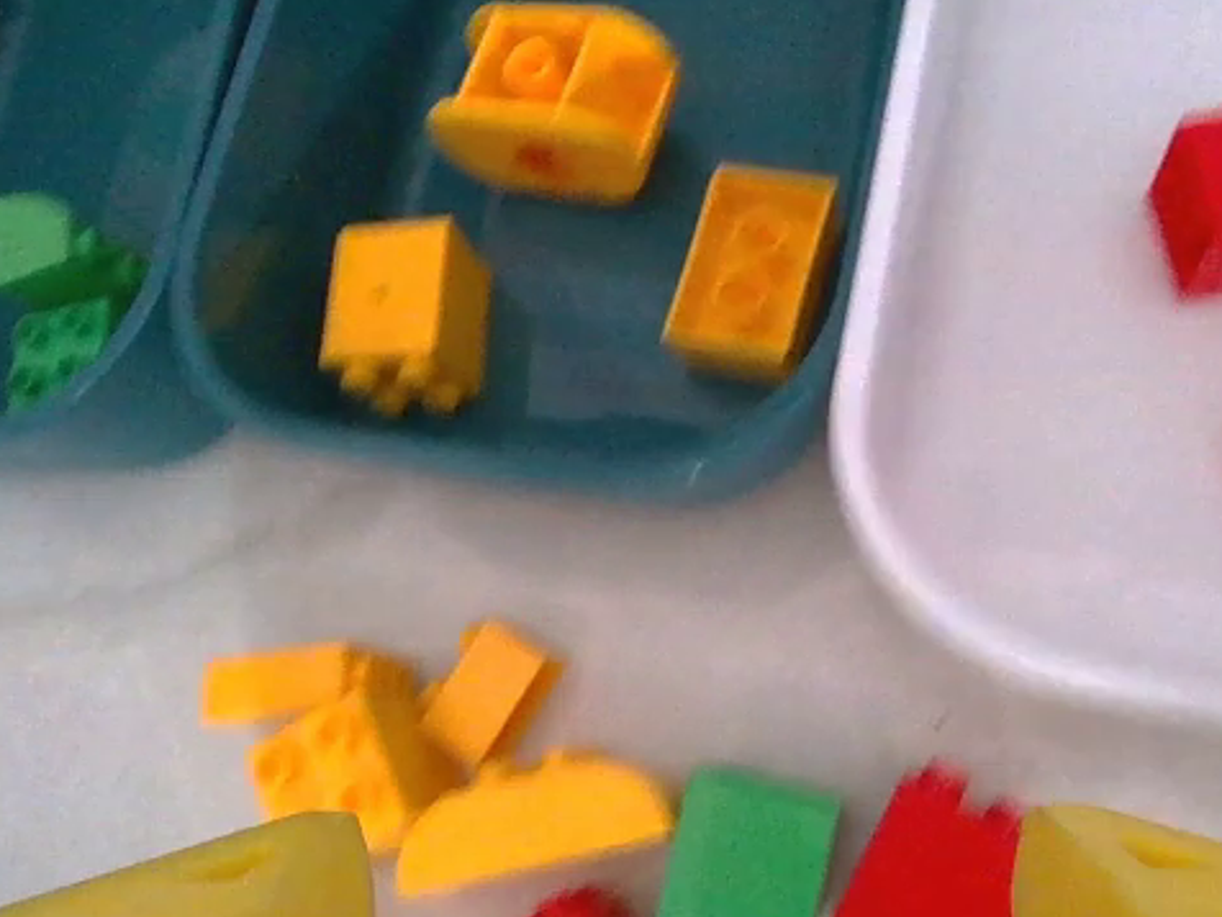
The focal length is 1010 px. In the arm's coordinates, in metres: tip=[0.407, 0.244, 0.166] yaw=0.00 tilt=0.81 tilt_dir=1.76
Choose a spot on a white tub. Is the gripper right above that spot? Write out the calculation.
White tub: at (1071, 376)
Spot straight below the gripper: (806, 842)
Offset right in the image ≈ 0.068 m
Offset up in the image ≈ 0.106 m
Image right, in the arm's axes = (cos(yaw), sin(yaw)) = (cos(0.00), sin(0.00)) = (1.000, 0.000)
Image up, in the arm's axes = (-sin(yaw), cos(yaw)) = (0.000, 1.000)
Move = offset right × image right + offset up × image up = 0.068 × (1.000, 0.000) + 0.106 × (0.000, 1.000) = (0.068, 0.106) m
Goal = tip + move = (0.407, 0.244) + (0.068, 0.106) = (0.475, 0.350) m
Length of the move = √(0.068² + 0.106²) = 0.126 m
Lined up (within 0.02 m)? 0.126 ≥ 0.02, so no
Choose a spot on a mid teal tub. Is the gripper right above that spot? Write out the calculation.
Mid teal tub: at (612, 376)
Spot straight below the gripper: (806, 842)
Offset right in the image ≈ -0.049 m
Offset up in the image ≈ 0.119 m
Image right, in the arm's axes = (cos(yaw), sin(yaw)) = (cos(0.00), sin(0.00)) = (1.000, 0.000)
Image up, in the arm's axes = (-sin(yaw), cos(yaw)) = (0.000, 1.000)
Move = offset right × image right + offset up × image up = -0.049 × (1.000, 0.000) + 0.119 × (0.000, 1.000) = (-0.049, 0.119) m
Goal = tip + move = (0.407, 0.244) + (-0.049, 0.119) = (0.358, 0.363) m
Length of the move = √((-0.049)² + 0.119²) = 0.129 m
Lined up (within 0.02 m)? 0.129 ≥ 0.02, so no
